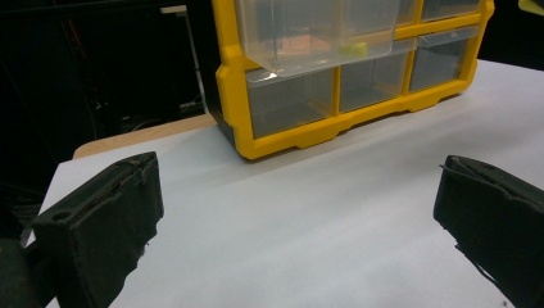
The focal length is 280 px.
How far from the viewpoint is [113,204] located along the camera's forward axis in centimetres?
6.9

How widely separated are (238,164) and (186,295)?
6.43 inches

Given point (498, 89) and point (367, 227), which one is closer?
point (367, 227)

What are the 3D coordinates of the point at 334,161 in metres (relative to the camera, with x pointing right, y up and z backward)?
(0.072, -0.008, -0.323)

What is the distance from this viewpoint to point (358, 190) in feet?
0.91

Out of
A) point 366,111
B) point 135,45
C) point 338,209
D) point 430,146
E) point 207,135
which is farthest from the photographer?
point 135,45

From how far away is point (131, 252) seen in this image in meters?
0.08

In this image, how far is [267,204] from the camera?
0.27 m

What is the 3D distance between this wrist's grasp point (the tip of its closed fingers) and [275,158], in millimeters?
223

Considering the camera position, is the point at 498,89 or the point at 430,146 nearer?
the point at 430,146

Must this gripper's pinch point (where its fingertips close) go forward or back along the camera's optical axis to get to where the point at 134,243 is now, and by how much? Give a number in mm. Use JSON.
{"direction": "back", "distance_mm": 36}

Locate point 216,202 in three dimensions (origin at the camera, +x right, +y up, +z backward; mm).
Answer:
(-56, -48, -279)

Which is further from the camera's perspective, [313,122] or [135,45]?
[135,45]

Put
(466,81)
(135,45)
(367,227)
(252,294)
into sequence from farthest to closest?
(135,45) → (466,81) → (367,227) → (252,294)

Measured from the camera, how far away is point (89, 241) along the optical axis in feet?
0.20

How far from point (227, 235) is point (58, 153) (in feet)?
4.00

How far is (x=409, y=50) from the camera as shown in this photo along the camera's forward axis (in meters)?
0.37

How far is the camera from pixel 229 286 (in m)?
0.20

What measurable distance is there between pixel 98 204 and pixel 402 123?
39.4 cm

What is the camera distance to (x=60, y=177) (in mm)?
337

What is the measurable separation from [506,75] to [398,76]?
293mm

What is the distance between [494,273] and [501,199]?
0.060 ft

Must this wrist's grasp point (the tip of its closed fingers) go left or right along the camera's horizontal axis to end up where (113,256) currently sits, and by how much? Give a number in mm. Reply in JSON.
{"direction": "left", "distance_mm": 50}

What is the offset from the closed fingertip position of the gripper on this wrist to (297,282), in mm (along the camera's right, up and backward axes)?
(8, -84, -84)

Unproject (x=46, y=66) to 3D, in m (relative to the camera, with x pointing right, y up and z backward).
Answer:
(-0.860, 0.337, -1.054)

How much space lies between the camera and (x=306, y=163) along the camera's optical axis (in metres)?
0.32

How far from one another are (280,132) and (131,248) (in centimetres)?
26.6
